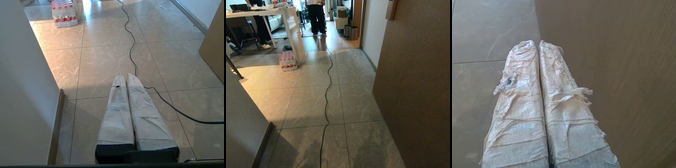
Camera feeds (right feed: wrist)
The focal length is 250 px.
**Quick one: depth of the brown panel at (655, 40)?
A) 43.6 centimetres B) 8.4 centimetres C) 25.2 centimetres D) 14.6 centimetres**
C

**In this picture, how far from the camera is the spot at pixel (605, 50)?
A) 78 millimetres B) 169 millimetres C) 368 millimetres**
C

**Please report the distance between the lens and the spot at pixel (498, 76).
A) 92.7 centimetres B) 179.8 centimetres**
A

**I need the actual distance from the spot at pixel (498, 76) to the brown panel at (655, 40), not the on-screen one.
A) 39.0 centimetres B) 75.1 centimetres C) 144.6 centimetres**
B

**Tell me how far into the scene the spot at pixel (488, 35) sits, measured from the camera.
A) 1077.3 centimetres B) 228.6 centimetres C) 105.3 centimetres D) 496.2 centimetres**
C

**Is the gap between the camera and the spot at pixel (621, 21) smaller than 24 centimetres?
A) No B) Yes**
A

